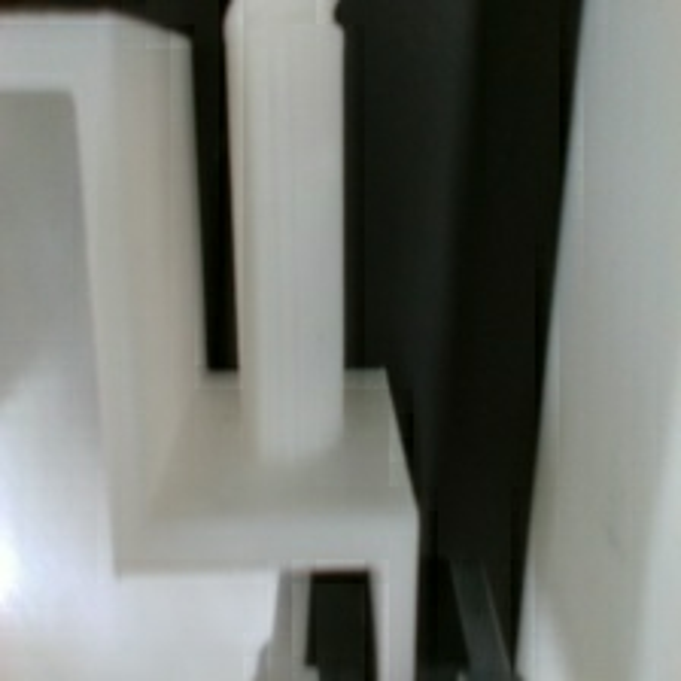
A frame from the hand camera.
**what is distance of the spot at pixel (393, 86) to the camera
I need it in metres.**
0.081 metres.

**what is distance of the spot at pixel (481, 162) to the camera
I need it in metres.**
0.084 metres.

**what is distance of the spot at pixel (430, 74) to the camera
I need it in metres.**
0.081 metres.

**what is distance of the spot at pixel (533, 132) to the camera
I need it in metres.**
0.084 metres.

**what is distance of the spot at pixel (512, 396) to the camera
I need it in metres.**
0.091 metres.

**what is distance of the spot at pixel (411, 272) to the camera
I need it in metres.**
0.087 metres.

